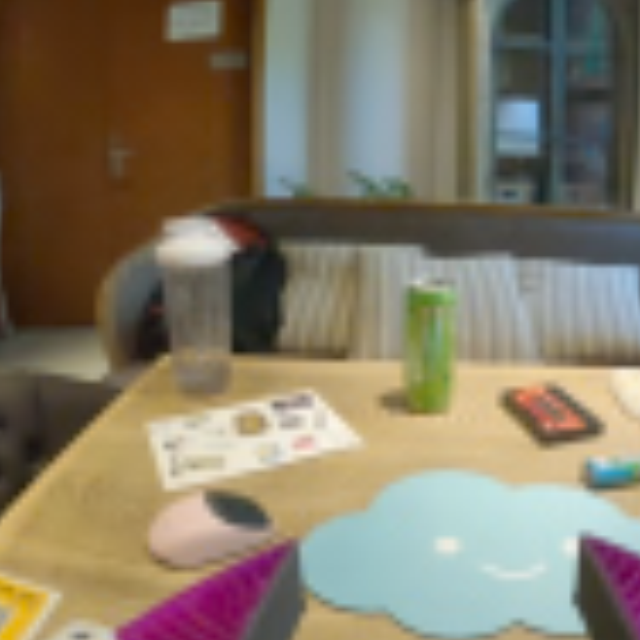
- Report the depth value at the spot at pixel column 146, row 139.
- Looks like 327.0cm.
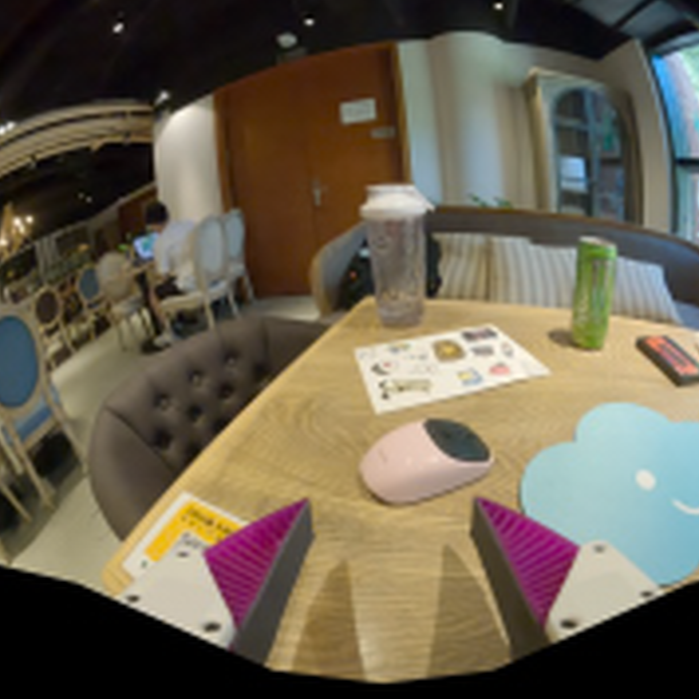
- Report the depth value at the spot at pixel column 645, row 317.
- Looks like 85.0cm.
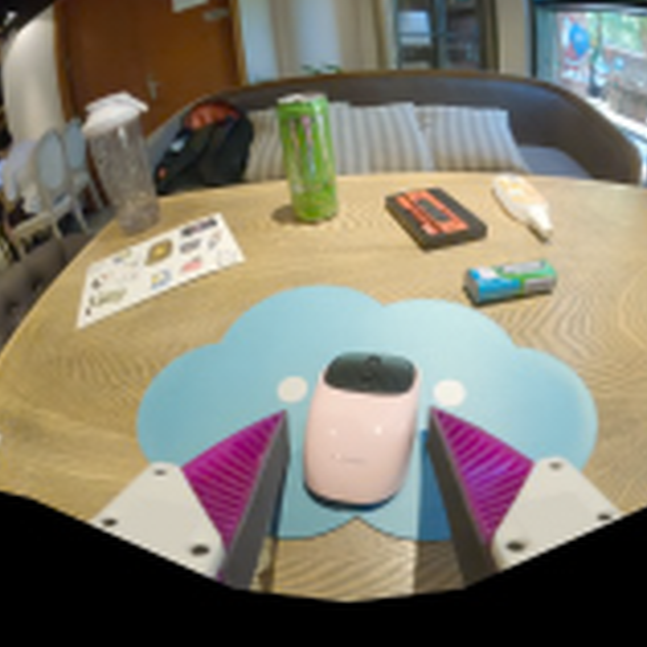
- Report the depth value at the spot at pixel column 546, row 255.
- Looks like 31.7cm.
